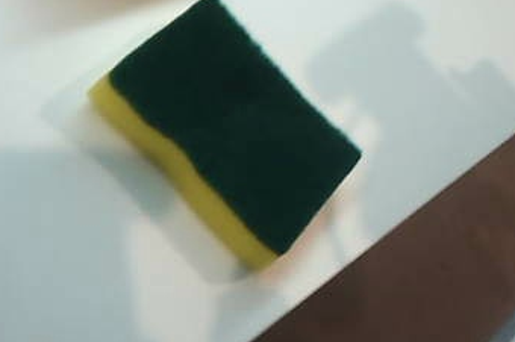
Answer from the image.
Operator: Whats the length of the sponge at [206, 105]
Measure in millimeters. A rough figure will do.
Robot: 99 mm
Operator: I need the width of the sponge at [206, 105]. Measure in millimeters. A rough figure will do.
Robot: 68 mm
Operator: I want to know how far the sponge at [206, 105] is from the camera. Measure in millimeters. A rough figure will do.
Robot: 285 mm
